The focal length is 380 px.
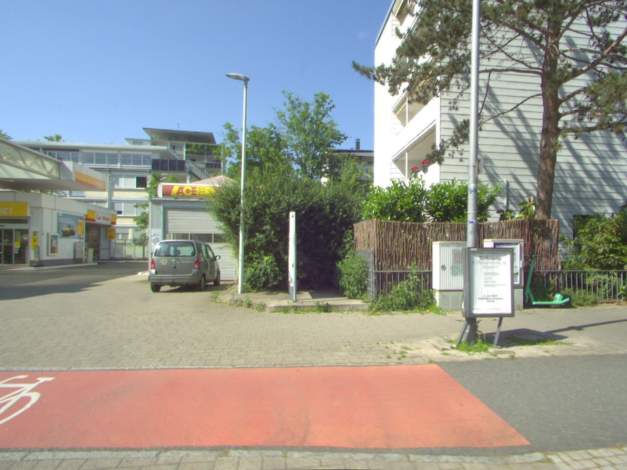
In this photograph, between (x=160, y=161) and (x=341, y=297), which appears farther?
(x=160, y=161)

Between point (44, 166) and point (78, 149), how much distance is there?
971 inches

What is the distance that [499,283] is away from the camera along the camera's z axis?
5.15 metres

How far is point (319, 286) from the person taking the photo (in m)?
10.6

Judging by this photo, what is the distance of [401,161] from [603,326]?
52.5 feet

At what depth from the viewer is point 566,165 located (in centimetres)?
1455

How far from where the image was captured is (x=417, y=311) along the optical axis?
7.72m

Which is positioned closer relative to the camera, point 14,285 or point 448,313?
point 448,313

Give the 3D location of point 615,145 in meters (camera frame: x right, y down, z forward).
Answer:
(12.07, -3.46, 14.70)

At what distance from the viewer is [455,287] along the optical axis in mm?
7800

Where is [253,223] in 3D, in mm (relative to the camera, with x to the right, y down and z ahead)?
(-1512, -271, 9958)

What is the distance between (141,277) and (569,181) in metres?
18.3

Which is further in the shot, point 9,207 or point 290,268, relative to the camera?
point 9,207

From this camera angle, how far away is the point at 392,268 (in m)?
8.14

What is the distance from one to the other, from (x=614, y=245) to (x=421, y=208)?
4685mm

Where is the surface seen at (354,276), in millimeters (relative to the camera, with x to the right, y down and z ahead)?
(934, 895, 8510)

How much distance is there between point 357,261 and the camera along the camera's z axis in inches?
351

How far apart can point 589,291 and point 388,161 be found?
14173mm

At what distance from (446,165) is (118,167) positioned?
40.9 meters

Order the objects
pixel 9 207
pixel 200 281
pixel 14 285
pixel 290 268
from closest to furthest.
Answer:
pixel 290 268
pixel 200 281
pixel 14 285
pixel 9 207

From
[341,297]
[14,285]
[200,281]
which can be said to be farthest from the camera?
[14,285]

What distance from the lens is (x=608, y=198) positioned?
48.0ft

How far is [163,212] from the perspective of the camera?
55.0 ft
